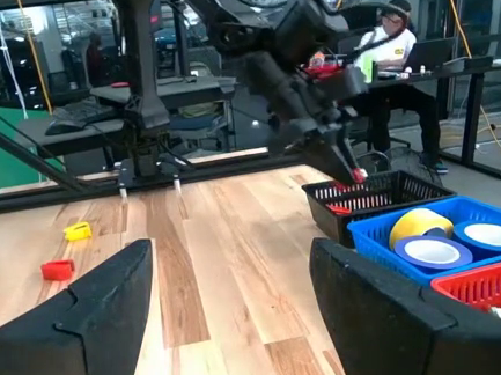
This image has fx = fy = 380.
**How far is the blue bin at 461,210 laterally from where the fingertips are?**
Right: 0.281 meters

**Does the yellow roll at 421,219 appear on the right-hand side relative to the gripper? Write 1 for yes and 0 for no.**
1

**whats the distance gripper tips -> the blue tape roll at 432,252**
0.307 meters

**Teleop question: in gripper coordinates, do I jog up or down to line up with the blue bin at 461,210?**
Down

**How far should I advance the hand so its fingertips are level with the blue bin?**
0.288 meters

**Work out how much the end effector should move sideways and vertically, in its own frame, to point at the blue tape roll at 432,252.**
Right: 0.200 meters and down: 0.116 meters

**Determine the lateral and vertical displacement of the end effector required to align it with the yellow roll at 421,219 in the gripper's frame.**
Right: 0.216 meters and down: 0.106 meters

